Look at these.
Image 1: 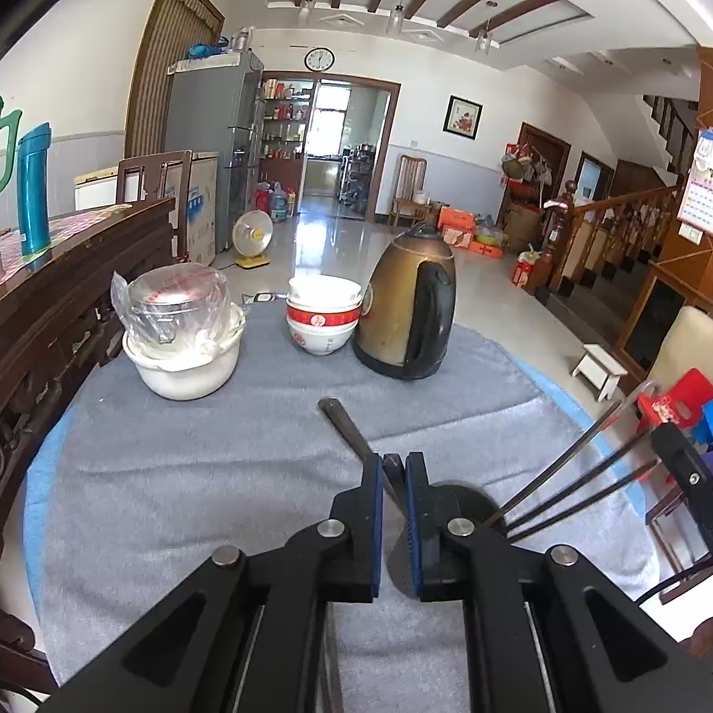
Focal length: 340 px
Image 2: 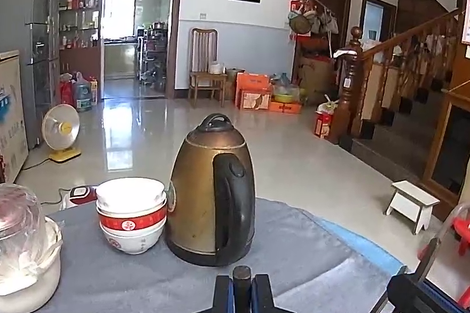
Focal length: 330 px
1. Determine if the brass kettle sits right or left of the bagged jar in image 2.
right
